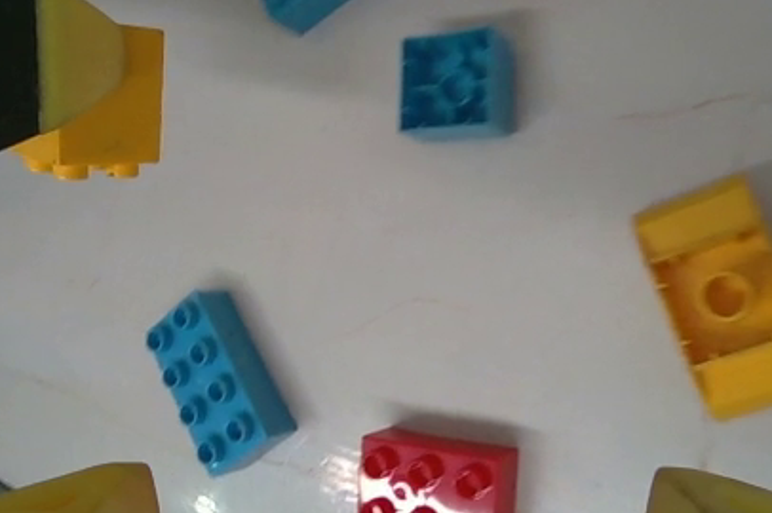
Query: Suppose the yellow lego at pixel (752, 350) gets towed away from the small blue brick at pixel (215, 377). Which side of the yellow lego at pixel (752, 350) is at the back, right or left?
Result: Left.
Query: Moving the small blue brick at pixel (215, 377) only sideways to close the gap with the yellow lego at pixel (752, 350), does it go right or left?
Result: Right.
